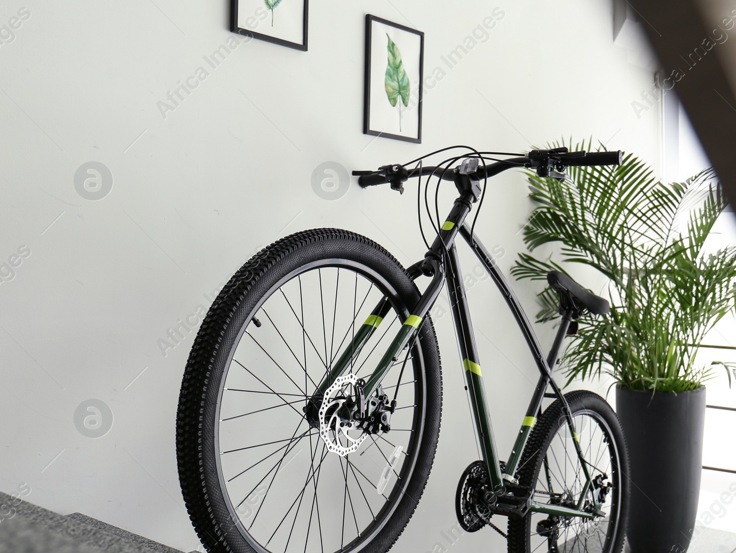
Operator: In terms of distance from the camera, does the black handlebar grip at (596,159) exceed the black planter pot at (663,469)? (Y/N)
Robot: N
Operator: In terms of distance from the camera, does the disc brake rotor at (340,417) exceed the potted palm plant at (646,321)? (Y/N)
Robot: N
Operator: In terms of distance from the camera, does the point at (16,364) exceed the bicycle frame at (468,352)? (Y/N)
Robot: N
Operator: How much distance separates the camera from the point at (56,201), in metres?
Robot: 1.775m
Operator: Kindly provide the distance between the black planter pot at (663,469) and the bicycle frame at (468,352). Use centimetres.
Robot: 126.4cm
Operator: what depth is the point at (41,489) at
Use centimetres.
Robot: 177.3cm
